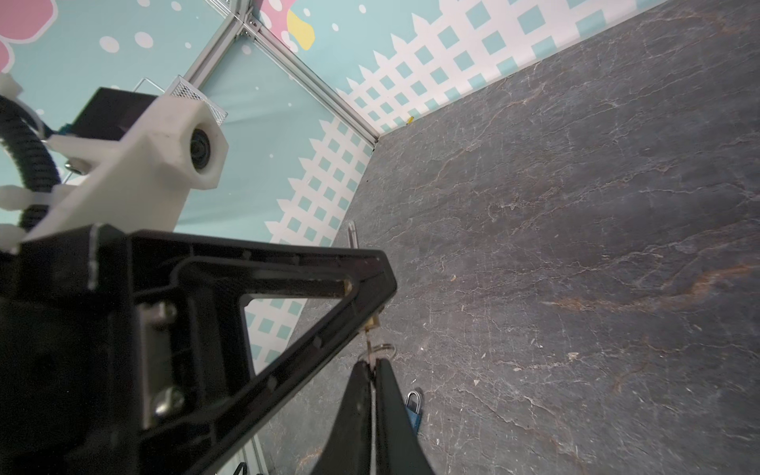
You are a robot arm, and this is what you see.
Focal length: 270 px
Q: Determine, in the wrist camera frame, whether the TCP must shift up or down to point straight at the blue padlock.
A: Direction: down.
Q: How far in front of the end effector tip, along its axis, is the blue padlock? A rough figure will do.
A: 120 millimeters ahead.
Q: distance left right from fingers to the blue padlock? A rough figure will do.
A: About 50 millimeters to the right, I think.
